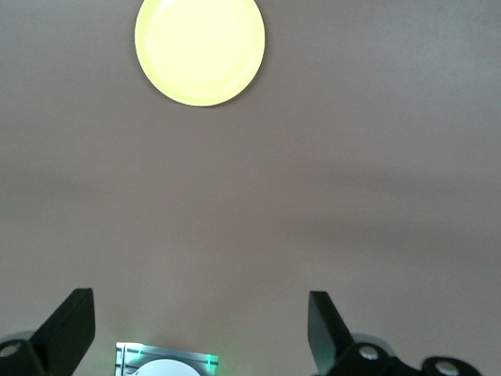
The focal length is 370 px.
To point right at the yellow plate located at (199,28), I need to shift 0.029 m to the left and 0.216 m up.
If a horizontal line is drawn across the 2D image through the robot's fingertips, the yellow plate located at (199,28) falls above it.
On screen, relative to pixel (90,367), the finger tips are higher.
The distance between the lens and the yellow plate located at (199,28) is 0.526 m.
